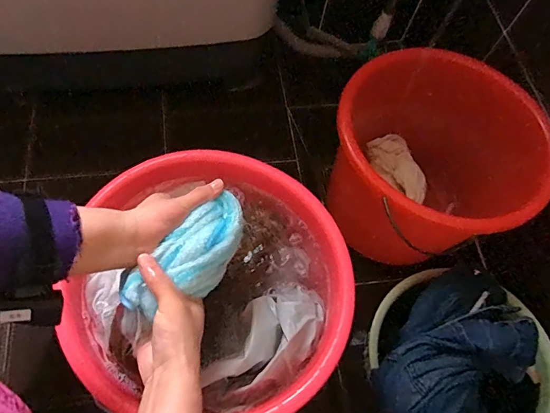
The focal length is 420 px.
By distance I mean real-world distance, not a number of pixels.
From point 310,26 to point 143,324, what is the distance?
2.990 ft

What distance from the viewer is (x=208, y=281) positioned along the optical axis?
442 millimetres

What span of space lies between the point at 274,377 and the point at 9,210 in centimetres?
34.7

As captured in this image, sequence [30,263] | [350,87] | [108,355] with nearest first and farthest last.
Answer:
[30,263]
[108,355]
[350,87]

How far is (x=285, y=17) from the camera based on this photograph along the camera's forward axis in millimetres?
1079

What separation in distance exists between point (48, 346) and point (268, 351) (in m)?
0.506

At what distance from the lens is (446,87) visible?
0.800 m

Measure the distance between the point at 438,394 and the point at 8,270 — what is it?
561 mm

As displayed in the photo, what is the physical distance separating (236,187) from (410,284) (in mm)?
366

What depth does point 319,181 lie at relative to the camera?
3.612 ft

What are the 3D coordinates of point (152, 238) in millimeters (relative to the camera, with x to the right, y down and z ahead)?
(-122, 32, 408)

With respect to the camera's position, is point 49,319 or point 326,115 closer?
point 49,319

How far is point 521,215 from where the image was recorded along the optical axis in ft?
2.148

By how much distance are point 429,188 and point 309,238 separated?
0.435 meters

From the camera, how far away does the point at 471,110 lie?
805mm

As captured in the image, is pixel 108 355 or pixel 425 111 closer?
pixel 108 355

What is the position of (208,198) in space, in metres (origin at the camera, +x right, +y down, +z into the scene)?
(-0.075, -0.008, 0.461)

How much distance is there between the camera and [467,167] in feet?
2.778

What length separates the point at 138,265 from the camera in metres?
0.400

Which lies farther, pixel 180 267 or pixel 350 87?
pixel 350 87

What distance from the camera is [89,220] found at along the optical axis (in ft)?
1.205

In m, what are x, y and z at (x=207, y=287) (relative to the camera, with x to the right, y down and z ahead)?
(-0.073, 0.087, 0.445)

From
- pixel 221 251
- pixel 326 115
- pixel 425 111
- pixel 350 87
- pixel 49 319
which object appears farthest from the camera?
pixel 326 115
